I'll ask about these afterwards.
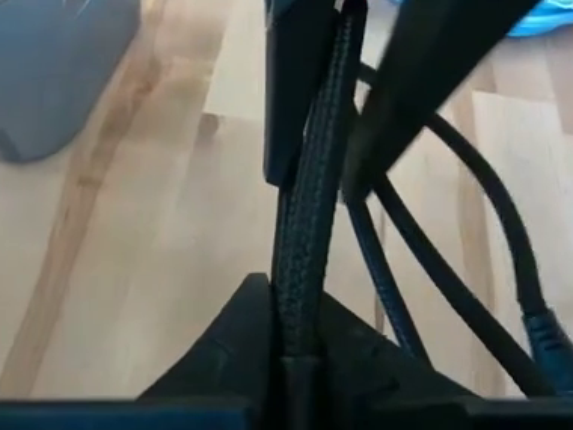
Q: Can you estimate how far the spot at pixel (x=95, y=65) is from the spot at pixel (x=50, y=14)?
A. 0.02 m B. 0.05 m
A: B
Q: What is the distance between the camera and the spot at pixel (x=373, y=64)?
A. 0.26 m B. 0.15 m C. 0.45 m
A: A
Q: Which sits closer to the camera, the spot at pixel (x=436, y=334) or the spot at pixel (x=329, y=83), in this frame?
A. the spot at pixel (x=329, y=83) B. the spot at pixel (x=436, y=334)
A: A
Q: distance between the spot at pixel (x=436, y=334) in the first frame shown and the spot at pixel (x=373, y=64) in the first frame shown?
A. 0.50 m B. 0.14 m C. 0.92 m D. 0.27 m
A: B
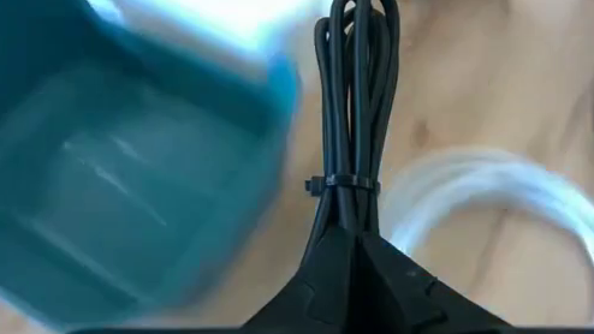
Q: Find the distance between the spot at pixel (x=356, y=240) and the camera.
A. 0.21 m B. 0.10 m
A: B
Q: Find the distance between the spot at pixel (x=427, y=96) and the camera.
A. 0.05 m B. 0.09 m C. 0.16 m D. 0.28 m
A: D
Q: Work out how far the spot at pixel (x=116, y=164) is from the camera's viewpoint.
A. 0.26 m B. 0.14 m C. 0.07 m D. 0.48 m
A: A
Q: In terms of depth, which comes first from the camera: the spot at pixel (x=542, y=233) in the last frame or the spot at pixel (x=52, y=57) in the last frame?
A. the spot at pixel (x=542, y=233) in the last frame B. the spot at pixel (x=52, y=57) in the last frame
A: A
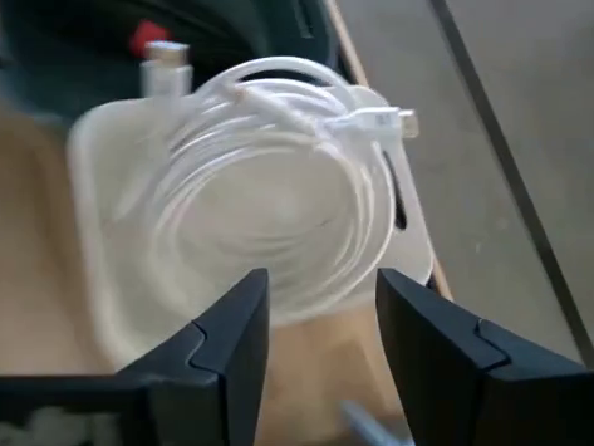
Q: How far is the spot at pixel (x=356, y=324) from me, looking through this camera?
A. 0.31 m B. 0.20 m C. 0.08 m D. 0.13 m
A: A
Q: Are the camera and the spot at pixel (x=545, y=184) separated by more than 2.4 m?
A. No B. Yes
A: A
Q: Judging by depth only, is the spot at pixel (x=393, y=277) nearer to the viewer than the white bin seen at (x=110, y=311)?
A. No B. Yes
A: B
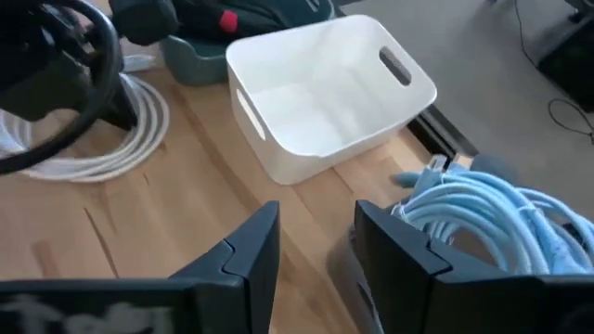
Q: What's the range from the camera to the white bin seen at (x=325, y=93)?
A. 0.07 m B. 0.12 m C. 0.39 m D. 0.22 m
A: C
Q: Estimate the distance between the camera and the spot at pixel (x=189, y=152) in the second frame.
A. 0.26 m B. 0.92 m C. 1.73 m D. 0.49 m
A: A
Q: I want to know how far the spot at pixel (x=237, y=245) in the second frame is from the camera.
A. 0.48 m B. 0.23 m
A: B
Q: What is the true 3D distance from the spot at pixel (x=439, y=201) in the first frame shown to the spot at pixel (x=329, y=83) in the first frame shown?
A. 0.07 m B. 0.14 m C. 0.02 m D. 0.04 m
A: B
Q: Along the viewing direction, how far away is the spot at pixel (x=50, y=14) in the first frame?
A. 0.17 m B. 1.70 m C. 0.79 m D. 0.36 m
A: A
